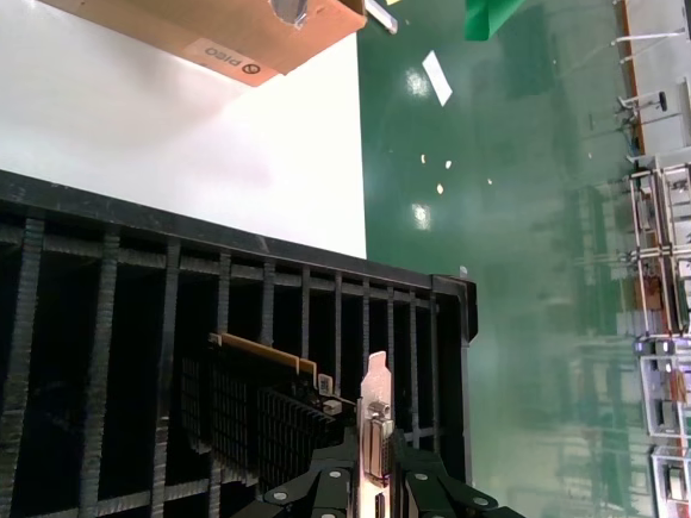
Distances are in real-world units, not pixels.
Operator: How far from point (x=369, y=113) is point (x=635, y=490)? Tell me briefly.
Robot: The estimated distance from point (x=369, y=113) to point (x=635, y=490) is 16.6 ft.
Operator: Estimate depth: point (x=334, y=56). Use a full sentence.
Robot: From where the picture was taken, point (x=334, y=56) is about 2.2 ft away.
Operator: Depth of point (x=610, y=80) from the viewer? Tell me briefly.
Robot: Point (x=610, y=80) appears at a camera distance of 20.3 ft.
Operator: Who's farther from the camera here, point (x=635, y=490) or point (x=623, y=61)? Use a full sentence.
Robot: Between point (x=635, y=490) and point (x=623, y=61), the more distant from the lens is point (x=623, y=61).
Operator: Which has the larger distance to the camera, point (x=598, y=447) or point (x=369, y=113)? Use a full sentence.
Robot: Comparing point (x=598, y=447) with point (x=369, y=113), the object at greater depth is point (x=598, y=447).
Operator: How far does point (x=686, y=473) lie from the point of view of this shot? Tell me briefly.
Robot: The scene depth at point (x=686, y=473) is 16.6 ft.
